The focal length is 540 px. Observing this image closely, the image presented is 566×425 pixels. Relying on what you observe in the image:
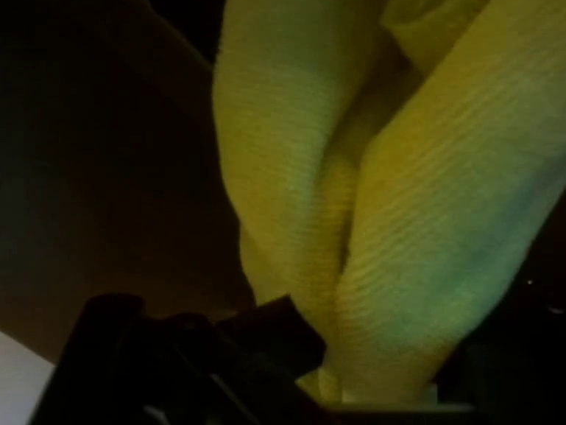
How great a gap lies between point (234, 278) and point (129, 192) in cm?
7.8

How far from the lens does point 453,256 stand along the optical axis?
10.8 cm

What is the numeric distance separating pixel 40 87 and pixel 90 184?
0.05 meters

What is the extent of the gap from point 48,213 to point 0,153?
0.03 m

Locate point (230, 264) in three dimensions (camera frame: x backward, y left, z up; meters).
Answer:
(-0.310, 0.030, -0.030)

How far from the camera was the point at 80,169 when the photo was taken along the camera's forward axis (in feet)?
0.85

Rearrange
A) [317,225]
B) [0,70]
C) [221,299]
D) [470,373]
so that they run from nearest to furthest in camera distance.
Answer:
1. [470,373]
2. [317,225]
3. [0,70]
4. [221,299]

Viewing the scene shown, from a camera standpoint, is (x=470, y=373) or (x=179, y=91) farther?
(x=179, y=91)

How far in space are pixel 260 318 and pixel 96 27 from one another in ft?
0.75

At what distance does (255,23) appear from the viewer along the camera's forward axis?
11.8cm

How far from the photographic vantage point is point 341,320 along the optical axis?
0.378 feet

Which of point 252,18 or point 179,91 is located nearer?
point 252,18

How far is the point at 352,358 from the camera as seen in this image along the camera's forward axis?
4.01 inches

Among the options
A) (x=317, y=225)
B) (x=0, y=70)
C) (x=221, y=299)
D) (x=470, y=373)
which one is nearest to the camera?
(x=470, y=373)

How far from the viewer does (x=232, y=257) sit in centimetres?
31.3

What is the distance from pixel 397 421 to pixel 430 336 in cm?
2.3

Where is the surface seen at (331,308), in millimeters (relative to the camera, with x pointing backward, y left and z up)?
(-123, -11, -22)

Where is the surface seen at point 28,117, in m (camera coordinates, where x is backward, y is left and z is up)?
(-0.246, 0.120, 0.045)

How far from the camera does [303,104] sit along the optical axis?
11.9 cm

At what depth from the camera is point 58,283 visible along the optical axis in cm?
23.5

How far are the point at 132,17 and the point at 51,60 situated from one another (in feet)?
0.21

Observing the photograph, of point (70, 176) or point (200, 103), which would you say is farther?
point (200, 103)

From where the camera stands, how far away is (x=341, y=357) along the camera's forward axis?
10.2 cm
